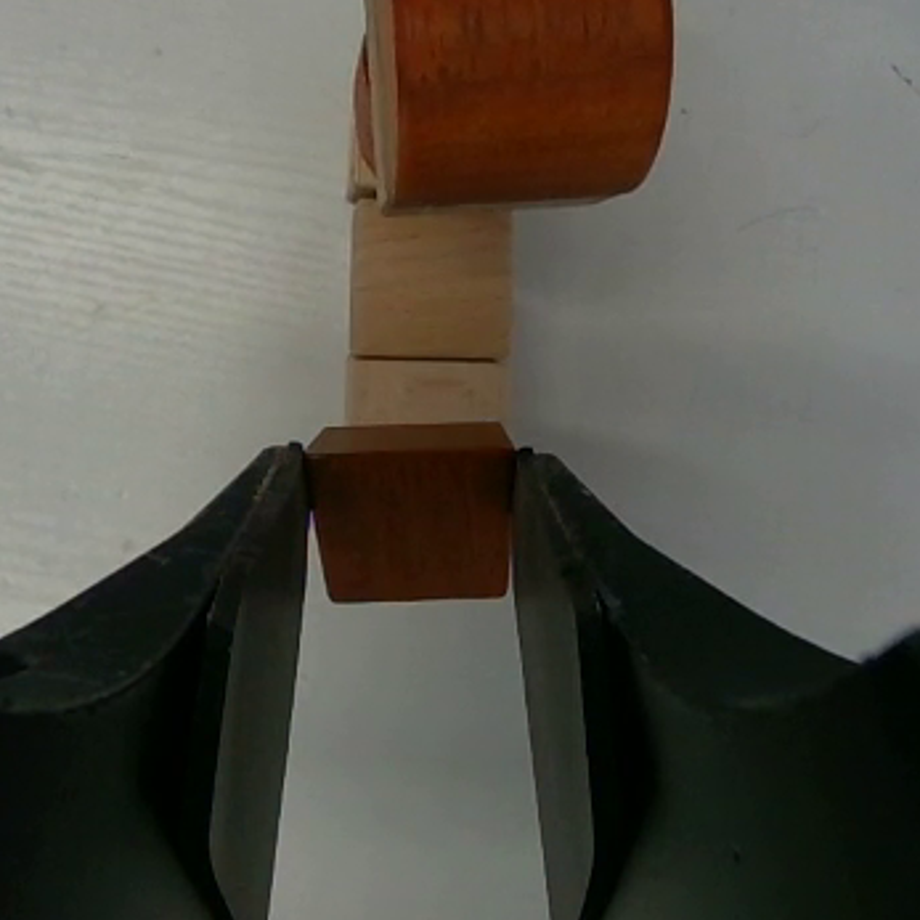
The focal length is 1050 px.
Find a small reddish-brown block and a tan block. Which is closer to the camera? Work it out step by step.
Small reddish-brown block: pixel (406, 497), depth ≈ 15.2 cm
Tan block: pixel (430, 271), depth ≈ 18.8 cm
Depths: 15.2 < 18.8
Closer to the camera: small reddish-brown block
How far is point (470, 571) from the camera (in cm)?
15.8
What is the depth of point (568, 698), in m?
0.092
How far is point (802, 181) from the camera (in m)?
0.237
